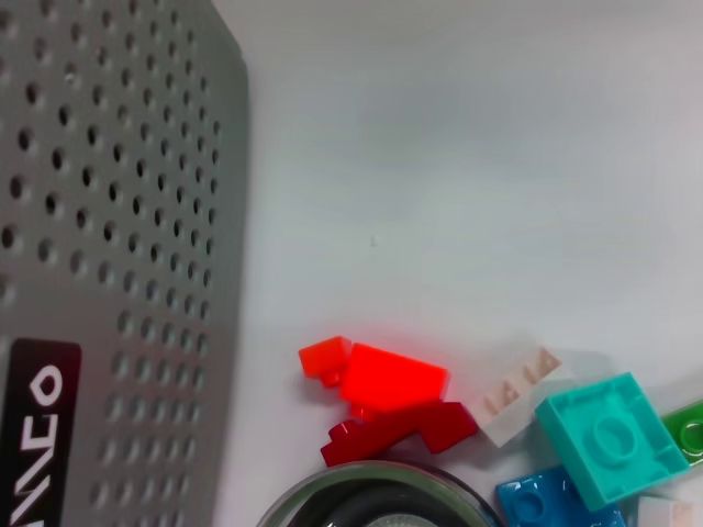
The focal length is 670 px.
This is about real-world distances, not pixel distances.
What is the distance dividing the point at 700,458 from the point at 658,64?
0.130 metres

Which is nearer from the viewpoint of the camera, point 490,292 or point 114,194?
point 114,194

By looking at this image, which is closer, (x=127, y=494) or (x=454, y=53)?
(x=127, y=494)

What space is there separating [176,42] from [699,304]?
0.178 metres

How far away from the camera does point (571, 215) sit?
22.6 centimetres

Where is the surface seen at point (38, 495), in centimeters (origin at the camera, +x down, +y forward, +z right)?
(4.7, 14.0, -6.3)

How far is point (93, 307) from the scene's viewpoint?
0.512 feet

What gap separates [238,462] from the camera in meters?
0.234

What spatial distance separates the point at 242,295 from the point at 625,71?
15.5 centimetres

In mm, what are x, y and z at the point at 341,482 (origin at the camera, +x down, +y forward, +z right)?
(61, 192, -1)

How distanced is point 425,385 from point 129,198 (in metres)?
0.106

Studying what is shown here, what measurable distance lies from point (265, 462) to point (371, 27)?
0.549 ft

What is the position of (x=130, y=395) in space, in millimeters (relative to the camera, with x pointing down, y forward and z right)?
(32, 170, -54)

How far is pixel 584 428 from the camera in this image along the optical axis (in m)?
0.195

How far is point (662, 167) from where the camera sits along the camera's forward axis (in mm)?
222

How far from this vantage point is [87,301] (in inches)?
6.06

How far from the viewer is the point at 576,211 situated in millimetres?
226

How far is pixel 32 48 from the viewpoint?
0.139m

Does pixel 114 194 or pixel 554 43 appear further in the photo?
pixel 554 43

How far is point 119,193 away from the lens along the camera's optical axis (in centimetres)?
16.6

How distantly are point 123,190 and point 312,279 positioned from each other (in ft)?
0.296

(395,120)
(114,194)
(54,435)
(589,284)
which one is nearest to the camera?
(54,435)

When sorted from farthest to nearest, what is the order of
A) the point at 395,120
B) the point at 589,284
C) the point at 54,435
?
the point at 395,120
the point at 589,284
the point at 54,435
